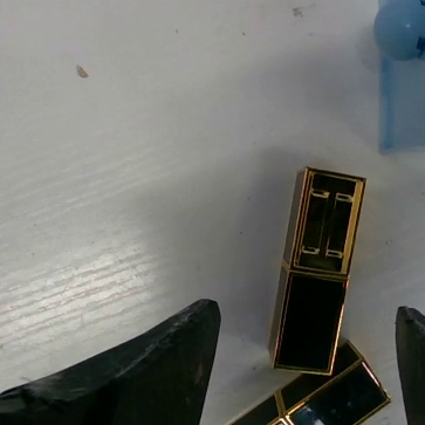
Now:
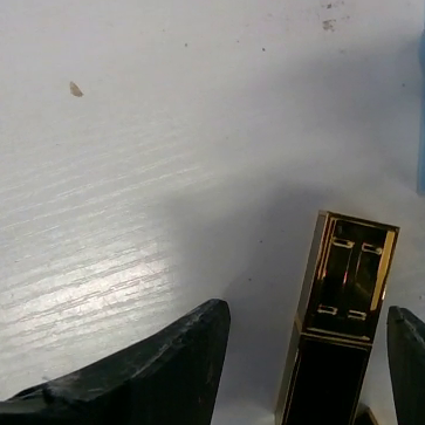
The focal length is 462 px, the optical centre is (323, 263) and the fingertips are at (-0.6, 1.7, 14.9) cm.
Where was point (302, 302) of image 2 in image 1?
[287, 247]
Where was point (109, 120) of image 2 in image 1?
[112, 98]
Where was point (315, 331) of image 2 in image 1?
[300, 268]
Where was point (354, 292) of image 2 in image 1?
[331, 234]
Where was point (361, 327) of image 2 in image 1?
[338, 263]
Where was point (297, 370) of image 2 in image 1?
[287, 303]
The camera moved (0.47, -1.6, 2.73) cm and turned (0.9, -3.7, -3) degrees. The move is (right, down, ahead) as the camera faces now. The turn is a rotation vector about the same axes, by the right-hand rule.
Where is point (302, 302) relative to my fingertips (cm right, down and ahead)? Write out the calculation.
Same point in image 1: (287, 247)
Lens distortion: small
With the camera's turn undone = (287, 247) rotated by (-0.9, 3.7, 3) degrees = (318, 253)
Shift in y = 253 - 302 = -49 px
Pixels from centre = 253 - 263 = -10 px
Depth = (focal length * move down - pixels from centre * move ahead) / shift = (462 * (-1.6) - (-10) * 2.73) / (-49) = (-739.2 - (-27.3)) / (-49) = -711.9 / (-49) = 14.5 cm
Right of the camera = (x - centre x) * depth / focal length = (302 - 323) * 14.5 / 462 = -0.7 cm
Down from the camera = (y - centre y) * depth / focal length = (302 - 263) * 14.5 / 462 = 1.2 cm
From the fingertips = (right, down, depth) - fingertips = (-0.7, 1.2, 14.5) - (-0.6, 1.7, 14.9) = (-0.1, -0.5, -0.4) cm
Between the fingers? yes
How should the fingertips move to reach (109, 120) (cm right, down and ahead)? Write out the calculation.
Same point in image 1: (112, 98)
Lens distortion: small
With the camera's turn undone = (112, 98) rotated by (-0.9, 3.7, 3) degrees = (156, 101)
Shift in x = 156 - 109 = 47 px
Pixels from centre = 156 - 323 = -167 px
Depth = (focal length * move right - pixels from centre * move ahead) / shift = (462 * 0.47 - (-167) * 2.73) / 47 = (217.14 - (-455.91)) / 47 = 673.05 / 47 = 14.3 cm
Right of the camera = (x - centre x) * depth / focal length = (109 - 323) * 14.3 / 462 = -6.6 cm
Down from the camera = (y - centre y) * depth / focal length = (120 - 263) * 14.3 / 462 = -4.4 cm
From the fingertips = (right, down, depth) - fingertips = (-6.6, -4.4, 14.3) - (-0.6, 1.7, 14.9) = (-6.0, -6.1, -0.6) cm
Between the fingers? no
